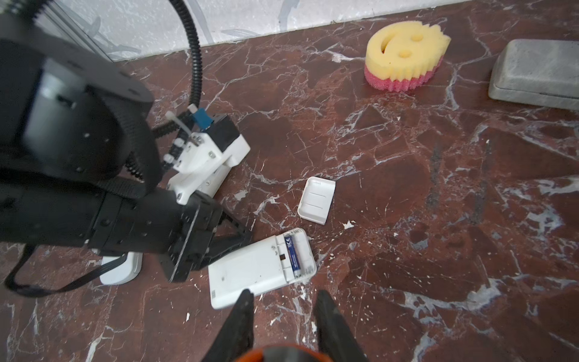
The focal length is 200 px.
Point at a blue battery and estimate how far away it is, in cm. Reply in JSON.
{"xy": [292, 255], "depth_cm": 23.9}
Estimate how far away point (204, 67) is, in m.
0.479
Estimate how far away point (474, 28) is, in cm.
32.5
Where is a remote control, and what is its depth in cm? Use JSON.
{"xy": [250, 272], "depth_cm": 23.8}
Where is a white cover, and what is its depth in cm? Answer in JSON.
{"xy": [316, 201], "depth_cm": 26.6}
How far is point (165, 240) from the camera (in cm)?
17.8
